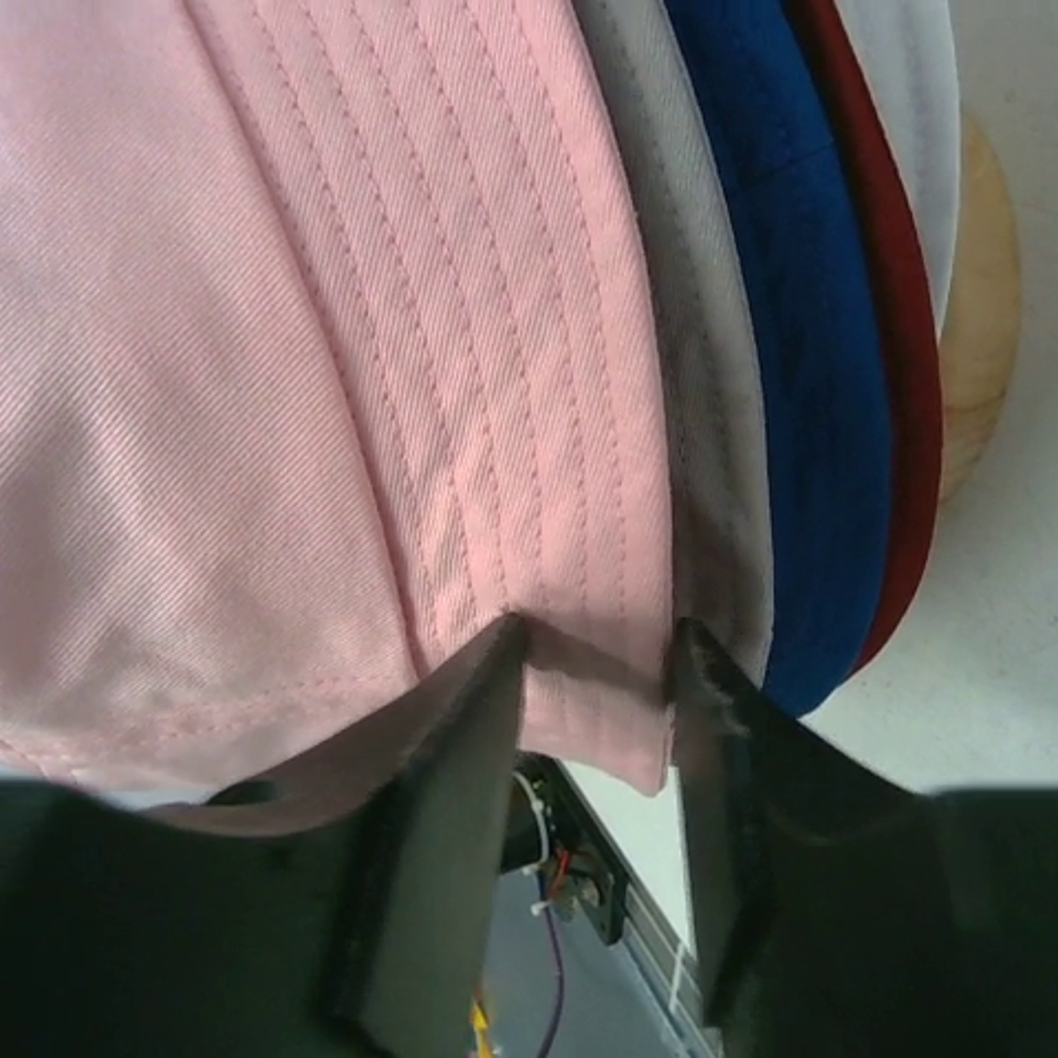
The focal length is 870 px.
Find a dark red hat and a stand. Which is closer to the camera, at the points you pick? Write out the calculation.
Dark red hat: at (907, 441), depth ≈ 14.5 cm
Stand: at (981, 307), depth ≈ 21.0 cm
Depths: 14.5 < 21.0
Closer to the camera: dark red hat
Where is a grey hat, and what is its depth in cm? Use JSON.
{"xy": [699, 331], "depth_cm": 12.5}
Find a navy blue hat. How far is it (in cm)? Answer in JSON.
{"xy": [807, 331], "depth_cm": 13.1}
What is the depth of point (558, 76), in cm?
11.1
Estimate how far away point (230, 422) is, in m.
0.121
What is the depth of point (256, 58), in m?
0.112
